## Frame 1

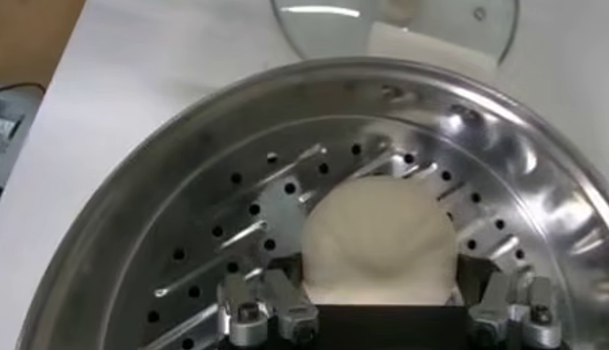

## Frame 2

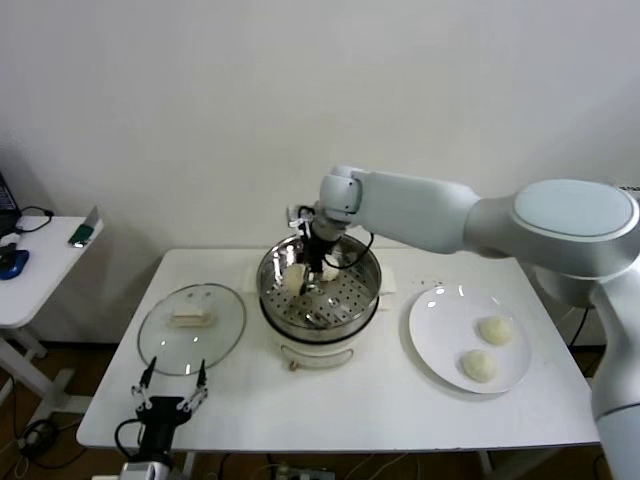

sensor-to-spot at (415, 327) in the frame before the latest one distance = 6.0 inches
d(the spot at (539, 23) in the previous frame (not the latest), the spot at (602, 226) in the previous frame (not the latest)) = 13.0 inches
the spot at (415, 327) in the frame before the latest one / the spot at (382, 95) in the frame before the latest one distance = 5.4 inches
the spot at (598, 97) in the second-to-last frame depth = 17.9 inches
